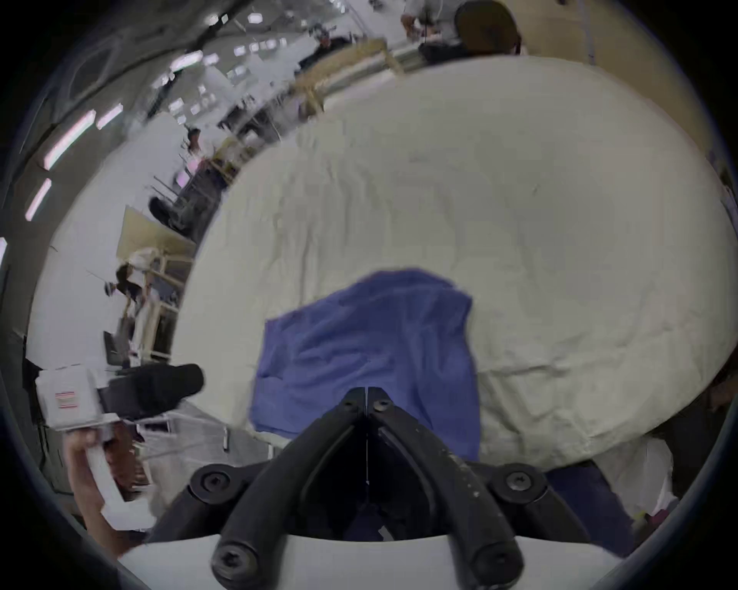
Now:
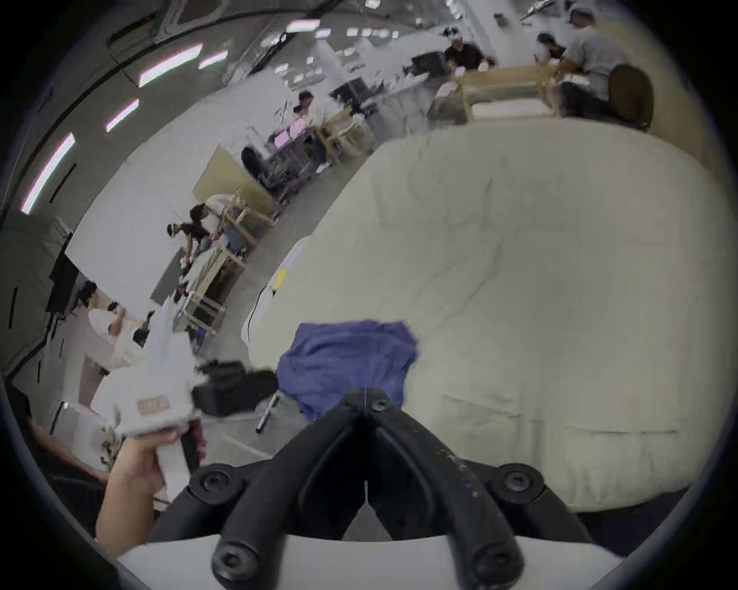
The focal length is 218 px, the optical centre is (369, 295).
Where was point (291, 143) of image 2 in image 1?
[192, 180]
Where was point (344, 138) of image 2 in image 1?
[239, 159]
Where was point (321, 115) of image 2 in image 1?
[211, 147]
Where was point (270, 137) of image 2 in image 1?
[172, 181]
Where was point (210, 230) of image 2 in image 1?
[141, 285]
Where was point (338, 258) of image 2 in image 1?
[204, 284]
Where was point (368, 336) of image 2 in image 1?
moved
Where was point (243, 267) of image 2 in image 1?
[177, 312]
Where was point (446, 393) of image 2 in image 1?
[249, 366]
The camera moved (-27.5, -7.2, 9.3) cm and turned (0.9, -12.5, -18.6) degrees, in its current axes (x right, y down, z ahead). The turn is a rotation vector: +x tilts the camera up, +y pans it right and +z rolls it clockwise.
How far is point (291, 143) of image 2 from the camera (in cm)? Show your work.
Same point in image 1: (192, 180)
Lens distortion: too large to triangulate
Depth by eye ≈ 297.3 cm
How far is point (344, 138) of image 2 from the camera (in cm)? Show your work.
Same point in image 1: (239, 159)
Lens distortion: too large to triangulate
Depth by eye ≈ 256.7 cm
